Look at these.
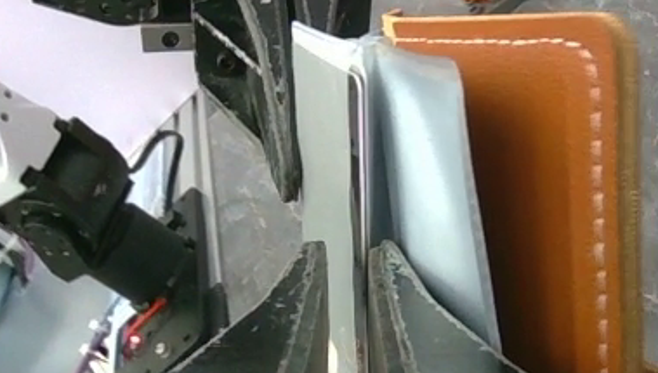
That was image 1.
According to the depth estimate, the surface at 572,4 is 0.45 meters from the camera.
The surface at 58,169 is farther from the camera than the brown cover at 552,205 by 0.39 meters.
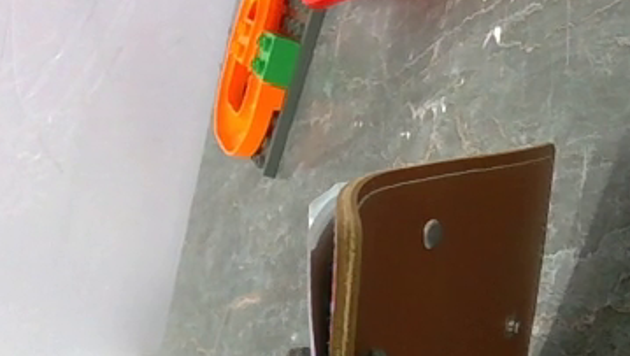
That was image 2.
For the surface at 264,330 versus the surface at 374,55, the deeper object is the surface at 264,330.
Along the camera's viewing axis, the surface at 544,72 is 0.28 meters out.
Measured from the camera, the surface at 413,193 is 0.16 meters away.
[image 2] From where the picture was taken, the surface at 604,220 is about 0.23 meters away.
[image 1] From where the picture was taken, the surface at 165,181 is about 0.74 meters away.
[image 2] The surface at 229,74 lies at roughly 0.63 meters from the camera.
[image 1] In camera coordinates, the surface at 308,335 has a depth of 0.10 meters.
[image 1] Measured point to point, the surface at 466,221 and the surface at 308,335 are 0.03 meters apart.
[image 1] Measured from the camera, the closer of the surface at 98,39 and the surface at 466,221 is the surface at 466,221.
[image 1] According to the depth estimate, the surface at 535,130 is 0.12 meters from the camera.
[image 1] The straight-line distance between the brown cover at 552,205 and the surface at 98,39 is 0.76 meters.
